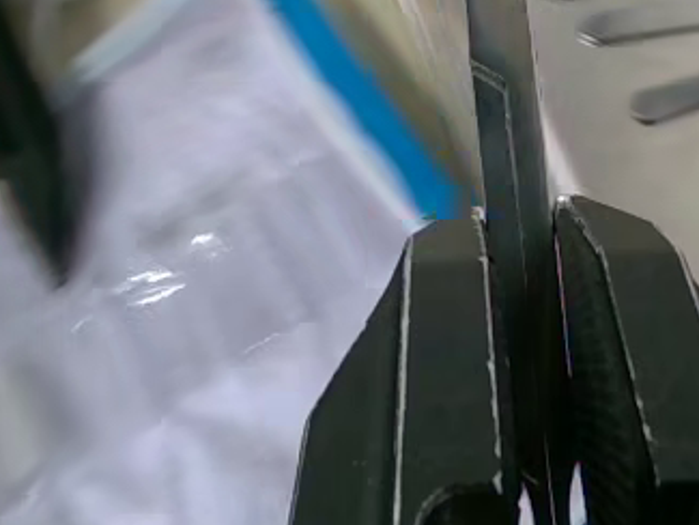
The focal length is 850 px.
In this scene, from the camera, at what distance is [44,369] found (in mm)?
186

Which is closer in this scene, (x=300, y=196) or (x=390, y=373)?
(x=390, y=373)

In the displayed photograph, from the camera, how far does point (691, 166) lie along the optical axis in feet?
0.660

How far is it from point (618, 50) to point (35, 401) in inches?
6.41

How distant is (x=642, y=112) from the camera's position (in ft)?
0.679

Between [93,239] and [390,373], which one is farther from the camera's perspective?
[93,239]

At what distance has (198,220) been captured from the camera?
0.197 meters

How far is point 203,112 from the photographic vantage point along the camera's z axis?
20.8 centimetres

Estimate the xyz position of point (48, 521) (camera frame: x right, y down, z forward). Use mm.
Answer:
(-57, 49, 172)

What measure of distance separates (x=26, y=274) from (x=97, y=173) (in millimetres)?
28

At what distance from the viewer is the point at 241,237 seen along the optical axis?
19.5cm

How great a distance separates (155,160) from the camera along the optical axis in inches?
8.03

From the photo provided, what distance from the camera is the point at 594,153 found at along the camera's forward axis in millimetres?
200

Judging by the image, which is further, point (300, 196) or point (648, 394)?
point (300, 196)

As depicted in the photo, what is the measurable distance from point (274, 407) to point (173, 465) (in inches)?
0.88

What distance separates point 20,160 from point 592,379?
168 mm

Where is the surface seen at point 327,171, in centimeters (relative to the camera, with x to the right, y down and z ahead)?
(-0.5, -2.2, 19.9)

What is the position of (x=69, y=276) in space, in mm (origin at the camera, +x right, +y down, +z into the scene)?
(-61, 3, 194)

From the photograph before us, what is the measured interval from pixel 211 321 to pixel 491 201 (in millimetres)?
110

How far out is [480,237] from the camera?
82mm
